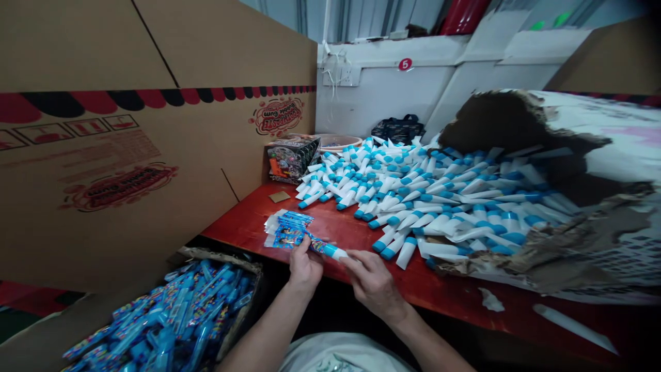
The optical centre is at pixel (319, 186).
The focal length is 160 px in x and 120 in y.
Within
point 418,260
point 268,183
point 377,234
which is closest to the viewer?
point 418,260

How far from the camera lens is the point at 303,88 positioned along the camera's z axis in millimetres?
726

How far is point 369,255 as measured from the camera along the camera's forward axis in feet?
0.945

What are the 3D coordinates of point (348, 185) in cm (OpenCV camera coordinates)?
(11.3, -0.7, 63.4)

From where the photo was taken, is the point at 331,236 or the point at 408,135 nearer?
the point at 331,236

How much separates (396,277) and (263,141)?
2.174 ft

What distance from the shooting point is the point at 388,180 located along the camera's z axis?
587mm

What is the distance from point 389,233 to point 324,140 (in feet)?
2.397

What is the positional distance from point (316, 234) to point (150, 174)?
414 mm

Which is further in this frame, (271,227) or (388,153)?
(388,153)

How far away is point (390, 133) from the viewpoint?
30.86 inches

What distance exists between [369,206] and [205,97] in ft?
1.857

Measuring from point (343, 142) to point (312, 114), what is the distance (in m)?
0.269

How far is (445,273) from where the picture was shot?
0.350 m

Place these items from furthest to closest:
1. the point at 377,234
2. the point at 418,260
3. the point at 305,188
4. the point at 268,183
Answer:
the point at 268,183 → the point at 305,188 → the point at 377,234 → the point at 418,260

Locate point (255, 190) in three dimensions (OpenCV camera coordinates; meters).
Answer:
(-0.248, 0.019, 0.640)

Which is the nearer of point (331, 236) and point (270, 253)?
point (270, 253)

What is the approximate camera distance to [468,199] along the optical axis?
1.632 feet

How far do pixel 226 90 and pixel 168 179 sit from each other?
0.310 m

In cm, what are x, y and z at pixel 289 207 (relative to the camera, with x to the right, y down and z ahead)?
(-10.4, 9.2, 57.4)

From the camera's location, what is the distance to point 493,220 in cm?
42.5

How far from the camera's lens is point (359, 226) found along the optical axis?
0.502 m

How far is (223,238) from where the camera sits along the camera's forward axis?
459mm
